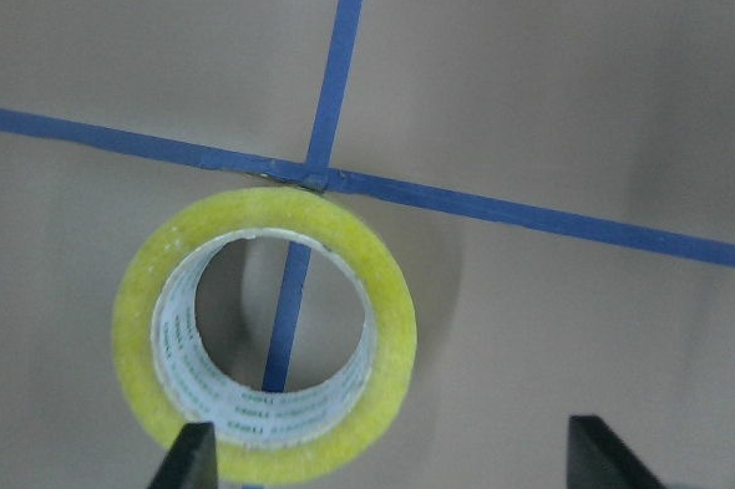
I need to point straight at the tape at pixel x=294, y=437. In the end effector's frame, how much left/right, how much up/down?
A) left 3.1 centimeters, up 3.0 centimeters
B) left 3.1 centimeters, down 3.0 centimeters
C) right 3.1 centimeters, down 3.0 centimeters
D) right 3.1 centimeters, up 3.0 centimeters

B

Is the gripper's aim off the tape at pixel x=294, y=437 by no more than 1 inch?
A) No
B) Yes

A

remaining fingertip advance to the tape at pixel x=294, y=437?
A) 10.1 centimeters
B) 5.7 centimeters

B

